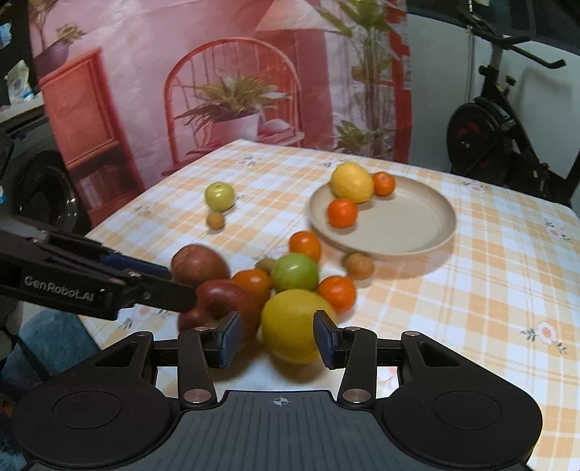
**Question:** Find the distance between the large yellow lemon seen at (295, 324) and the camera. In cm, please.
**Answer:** About 18.4 centimeters

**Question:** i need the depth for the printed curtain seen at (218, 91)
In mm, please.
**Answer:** About 654 millimeters

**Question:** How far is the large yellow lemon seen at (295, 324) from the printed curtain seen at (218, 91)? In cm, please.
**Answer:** About 71.6 centimeters

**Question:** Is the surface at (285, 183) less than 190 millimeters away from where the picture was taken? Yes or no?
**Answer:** No

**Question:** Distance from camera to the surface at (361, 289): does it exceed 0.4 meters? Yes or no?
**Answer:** No

